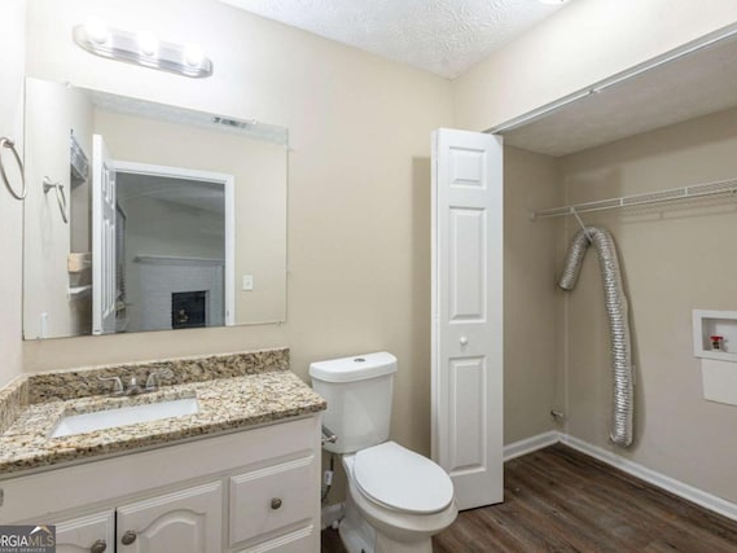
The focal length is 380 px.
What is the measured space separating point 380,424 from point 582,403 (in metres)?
1.73

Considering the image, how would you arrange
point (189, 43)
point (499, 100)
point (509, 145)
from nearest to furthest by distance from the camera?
point (189, 43), point (499, 100), point (509, 145)

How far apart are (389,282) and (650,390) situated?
71.0 inches

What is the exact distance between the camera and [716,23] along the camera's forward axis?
1.17 meters

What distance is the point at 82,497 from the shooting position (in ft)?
3.49

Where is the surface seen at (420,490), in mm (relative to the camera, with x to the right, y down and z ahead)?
(202, 823, 1451)

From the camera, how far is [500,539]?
5.98 feet

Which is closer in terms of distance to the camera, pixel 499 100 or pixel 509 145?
pixel 499 100

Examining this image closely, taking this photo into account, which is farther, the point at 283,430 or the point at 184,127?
the point at 184,127

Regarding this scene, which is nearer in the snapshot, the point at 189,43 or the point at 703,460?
the point at 189,43

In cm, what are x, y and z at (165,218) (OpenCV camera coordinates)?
(-85, -24, 163)

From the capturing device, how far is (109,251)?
154cm

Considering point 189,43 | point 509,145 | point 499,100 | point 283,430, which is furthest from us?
point 509,145

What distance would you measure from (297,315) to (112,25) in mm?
1373

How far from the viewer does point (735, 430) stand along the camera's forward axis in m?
1.93

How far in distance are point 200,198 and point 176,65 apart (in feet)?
1.78

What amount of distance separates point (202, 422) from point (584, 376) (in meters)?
2.55

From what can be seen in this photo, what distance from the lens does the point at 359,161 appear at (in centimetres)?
201

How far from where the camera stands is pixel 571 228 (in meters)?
2.77

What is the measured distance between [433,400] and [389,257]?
2.69ft

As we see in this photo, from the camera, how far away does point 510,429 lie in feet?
8.65

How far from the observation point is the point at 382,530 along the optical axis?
1.40m

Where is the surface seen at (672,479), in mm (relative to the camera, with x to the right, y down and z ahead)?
(1818, 1214, 2169)
